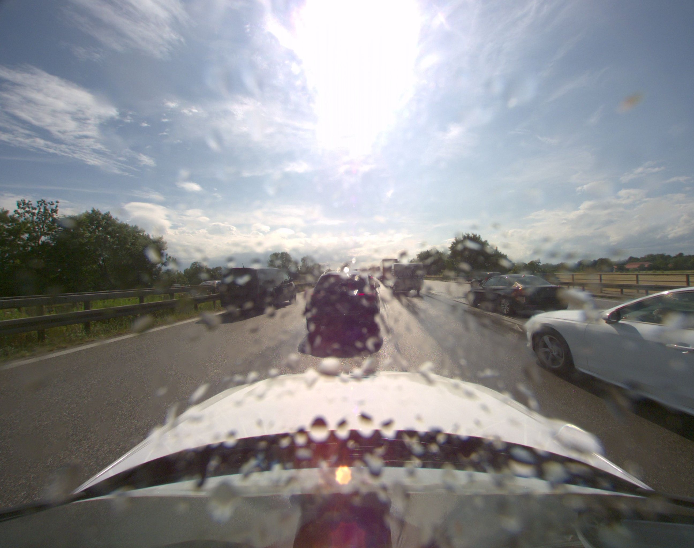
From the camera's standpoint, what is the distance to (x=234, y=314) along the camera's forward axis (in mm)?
10510

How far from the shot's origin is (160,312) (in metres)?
9.84

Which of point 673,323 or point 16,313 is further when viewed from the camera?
point 16,313

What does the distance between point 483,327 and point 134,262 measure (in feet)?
139

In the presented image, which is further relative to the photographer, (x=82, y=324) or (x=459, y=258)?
(x=459, y=258)

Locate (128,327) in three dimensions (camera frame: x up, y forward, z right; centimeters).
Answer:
(-162, 771, -664)

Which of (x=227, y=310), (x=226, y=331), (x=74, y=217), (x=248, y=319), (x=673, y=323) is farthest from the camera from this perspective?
(x=74, y=217)

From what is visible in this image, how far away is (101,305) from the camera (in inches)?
345

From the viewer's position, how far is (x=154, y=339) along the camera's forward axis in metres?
6.34

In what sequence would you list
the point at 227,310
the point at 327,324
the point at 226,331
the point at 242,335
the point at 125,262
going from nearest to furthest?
the point at 327,324 < the point at 242,335 < the point at 226,331 < the point at 227,310 < the point at 125,262

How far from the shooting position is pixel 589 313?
3.50 m

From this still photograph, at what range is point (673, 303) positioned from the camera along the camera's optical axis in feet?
8.80

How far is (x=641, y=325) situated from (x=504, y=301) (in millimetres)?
6828

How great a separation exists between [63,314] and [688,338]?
1188 centimetres

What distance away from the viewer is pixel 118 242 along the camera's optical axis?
30.6 m

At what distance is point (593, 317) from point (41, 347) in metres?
10.4

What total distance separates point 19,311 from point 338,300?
7652mm

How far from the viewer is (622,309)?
10.0 feet

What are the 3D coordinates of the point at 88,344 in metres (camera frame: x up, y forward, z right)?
(-1.69, 6.19, -6.29)

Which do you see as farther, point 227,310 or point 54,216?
point 54,216

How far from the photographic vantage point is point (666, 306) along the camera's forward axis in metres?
2.75

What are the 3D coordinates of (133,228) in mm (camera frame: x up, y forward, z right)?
(5345, 32247, -27088)

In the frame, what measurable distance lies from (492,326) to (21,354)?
35.9ft
